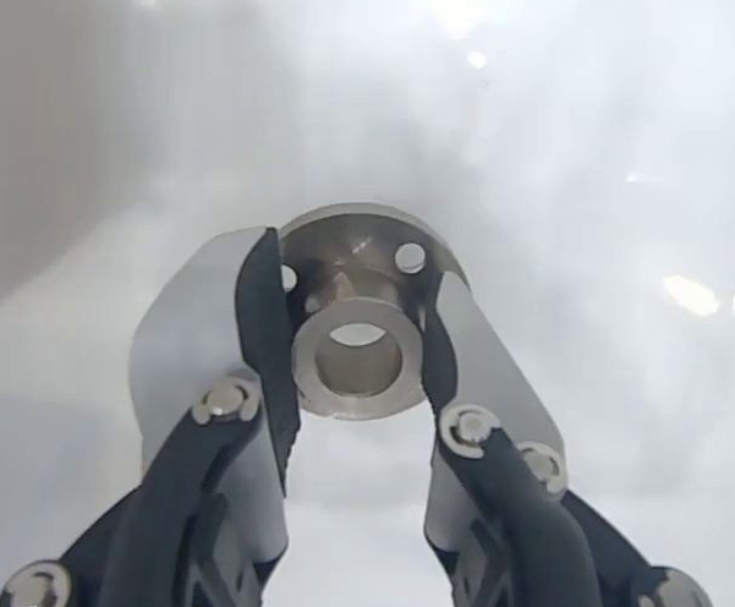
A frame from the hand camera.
What distance separates the point at <446, 12> from the camera?

Around 13.3 centimetres.

Tell me the distance from the camera to the point at <437, 410>.

Around 11.2 centimetres.

For this image, determine the depth of the point at <59, 4>.

Around 12.2 centimetres.

Please identify which of the point at <517, 602> and the point at <449, 59> is nearest the camera.

The point at <517, 602>.

Measure the straight-line distance from the point at <437, 410> to the point at <511, 180>.

Around 7.0 centimetres.

Calculate the distance from the point at <449, 59> to the point at <165, 502>.

Around 11.3 centimetres.

camera to the point at <165, 502> distance pls

Around 7.7 centimetres.

